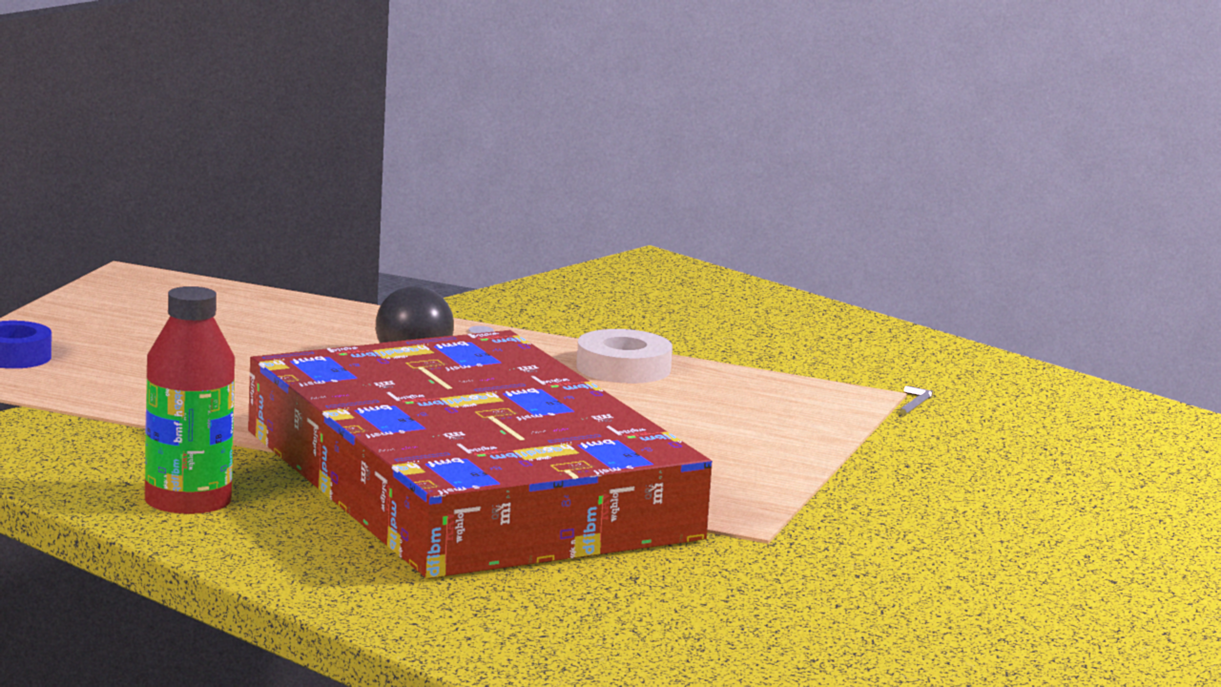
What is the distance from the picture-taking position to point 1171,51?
440.6 cm

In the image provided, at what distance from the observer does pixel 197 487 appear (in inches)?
80.13

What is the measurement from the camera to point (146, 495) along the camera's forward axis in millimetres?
2052

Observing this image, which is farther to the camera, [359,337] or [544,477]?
[359,337]

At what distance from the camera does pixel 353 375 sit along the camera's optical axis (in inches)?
84.39

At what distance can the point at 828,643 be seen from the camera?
1.901 meters

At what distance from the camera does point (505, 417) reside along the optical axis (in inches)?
81.93

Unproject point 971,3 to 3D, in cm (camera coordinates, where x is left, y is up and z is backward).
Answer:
(-49.7, 46.8, -448.9)

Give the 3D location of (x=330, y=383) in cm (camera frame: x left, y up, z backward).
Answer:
(18.2, -2.6, -212.6)

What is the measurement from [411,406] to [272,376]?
0.108 meters

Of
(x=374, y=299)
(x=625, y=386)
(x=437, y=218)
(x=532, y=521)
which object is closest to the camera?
(x=532, y=521)

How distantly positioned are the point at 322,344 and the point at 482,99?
2447mm

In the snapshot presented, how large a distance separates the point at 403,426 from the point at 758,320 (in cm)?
52.0

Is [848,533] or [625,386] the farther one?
[625,386]

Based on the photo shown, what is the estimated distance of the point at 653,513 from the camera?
2.018m

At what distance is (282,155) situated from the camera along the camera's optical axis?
280.2cm

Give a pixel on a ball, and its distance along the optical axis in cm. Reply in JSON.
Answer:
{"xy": [413, 316], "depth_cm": 231.2}

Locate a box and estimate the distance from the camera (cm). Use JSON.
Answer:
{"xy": [477, 451], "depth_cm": 201.6}

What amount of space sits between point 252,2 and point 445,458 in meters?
0.837
